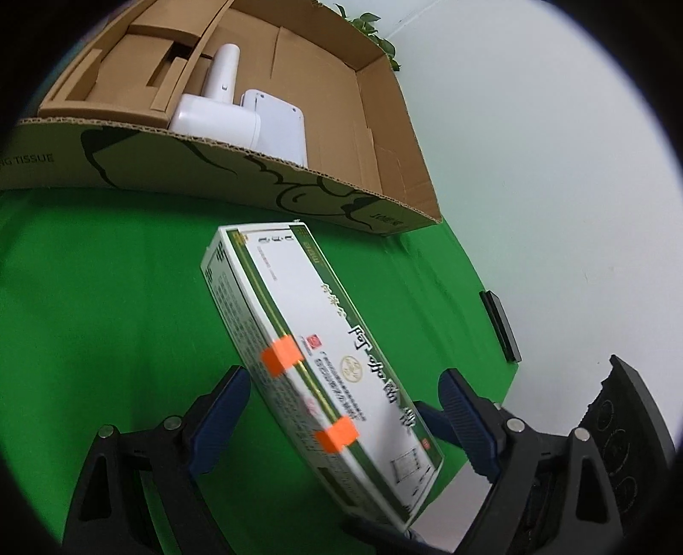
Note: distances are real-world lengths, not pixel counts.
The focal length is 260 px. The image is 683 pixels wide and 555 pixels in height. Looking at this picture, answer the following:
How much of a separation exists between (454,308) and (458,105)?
2.221ft

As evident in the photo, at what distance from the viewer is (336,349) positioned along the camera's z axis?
0.125 metres

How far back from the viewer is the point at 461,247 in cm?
60.1

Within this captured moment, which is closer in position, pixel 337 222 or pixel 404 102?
pixel 337 222

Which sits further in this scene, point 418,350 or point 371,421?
point 418,350

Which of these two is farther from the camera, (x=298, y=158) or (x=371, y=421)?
(x=298, y=158)

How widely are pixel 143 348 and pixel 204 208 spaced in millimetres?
100

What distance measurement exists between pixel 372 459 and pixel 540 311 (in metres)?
0.576

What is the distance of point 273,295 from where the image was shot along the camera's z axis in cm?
11.7

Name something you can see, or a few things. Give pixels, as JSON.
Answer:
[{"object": "green bench", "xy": [106, 278]}]

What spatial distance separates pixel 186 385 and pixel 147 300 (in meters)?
0.046

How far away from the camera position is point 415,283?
29.9 cm

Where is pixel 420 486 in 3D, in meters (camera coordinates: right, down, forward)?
(0.042, 0.106, 0.114)

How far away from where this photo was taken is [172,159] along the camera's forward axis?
0.321 feet

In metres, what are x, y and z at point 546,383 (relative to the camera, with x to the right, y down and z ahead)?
(0.475, 0.206, 0.456)

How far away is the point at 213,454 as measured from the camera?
6.8cm

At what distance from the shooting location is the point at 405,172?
0.294 metres

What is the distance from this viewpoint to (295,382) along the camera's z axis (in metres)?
0.105
